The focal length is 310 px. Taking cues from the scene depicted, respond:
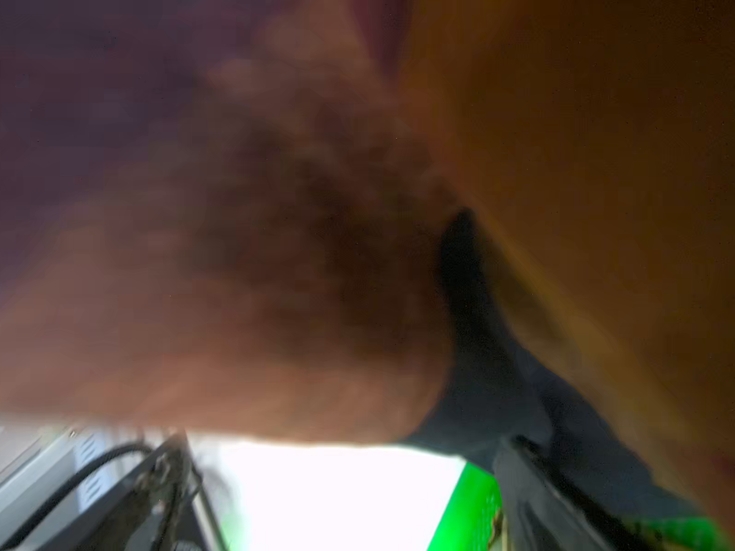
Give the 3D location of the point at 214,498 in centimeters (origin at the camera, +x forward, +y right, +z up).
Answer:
(32.6, -16.8, -22.8)

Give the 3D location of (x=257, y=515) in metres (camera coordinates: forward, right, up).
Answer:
(0.308, -0.113, -0.228)

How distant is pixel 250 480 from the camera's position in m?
0.327

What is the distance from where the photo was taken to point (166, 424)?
0.240ft

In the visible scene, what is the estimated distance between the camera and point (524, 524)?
8.2cm

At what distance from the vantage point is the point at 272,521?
0.301 m

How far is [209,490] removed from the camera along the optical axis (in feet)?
1.086

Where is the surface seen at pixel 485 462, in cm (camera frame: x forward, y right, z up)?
(14.6, 5.3, -7.9)

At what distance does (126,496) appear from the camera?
0.063m

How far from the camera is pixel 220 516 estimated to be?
314mm

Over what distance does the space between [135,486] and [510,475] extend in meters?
0.093

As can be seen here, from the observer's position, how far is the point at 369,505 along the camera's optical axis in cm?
27.5

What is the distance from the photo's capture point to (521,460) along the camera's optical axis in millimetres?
86
